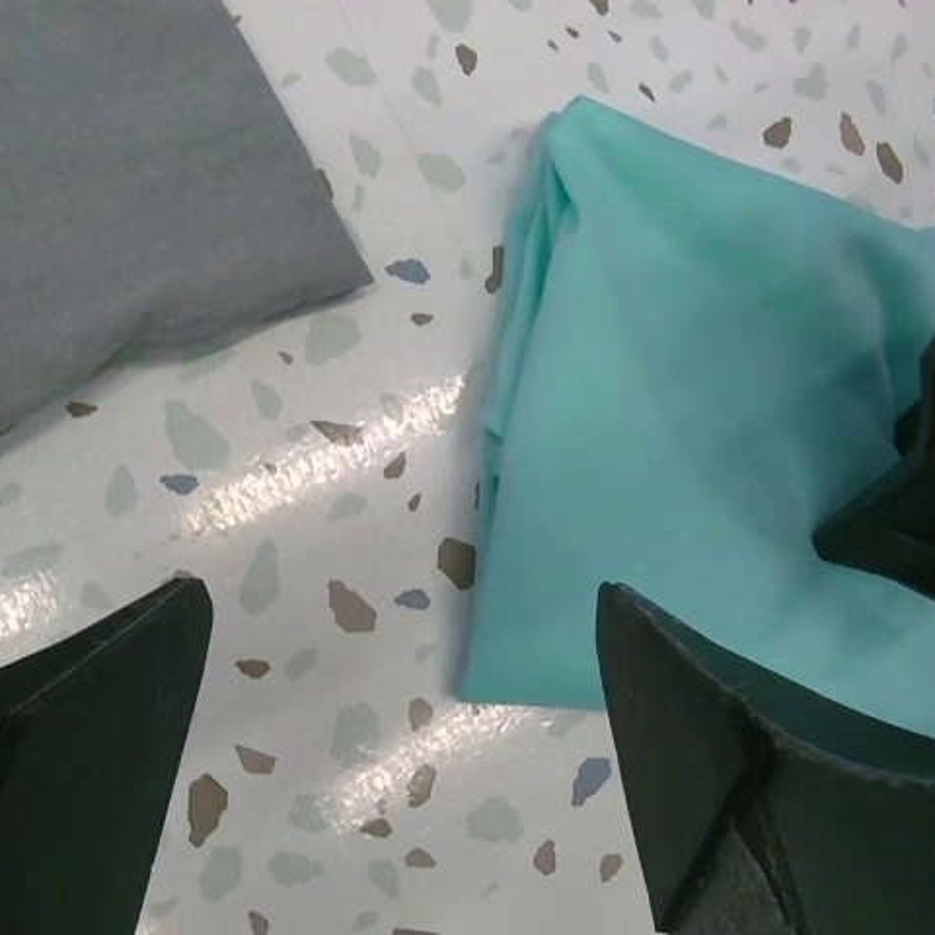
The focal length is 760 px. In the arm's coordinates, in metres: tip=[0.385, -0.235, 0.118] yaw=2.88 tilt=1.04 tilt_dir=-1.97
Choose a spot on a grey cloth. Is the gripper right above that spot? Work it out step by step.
Grey cloth: pixel (4, 217)
Where the gripper would land: (337, 604)
Offset right in the picture ≈ -0.102 m
Offset up in the picture ≈ 0.109 m
Picture right, in the arm's axes = (cos(yaw), sin(yaw)) = (cos(2.88), sin(2.88)) = (-0.966, 0.259)
Picture up, in the arm's axes = (-sin(yaw), cos(yaw)) = (-0.259, -0.966)
Move = offset right × picture right + offset up × picture up = -0.102 × (-0.966, 0.259) + 0.109 × (-0.259, -0.966) = (0.070, -0.132) m
Target = tip + move = (0.385, -0.235) + (0.070, -0.132) = (0.455, -0.367) m
Distance to move = √(0.070² + (-0.132)²) = 0.149 m
Lined up (within 0.02 m)? 0.149 ≥ 0.02, so no
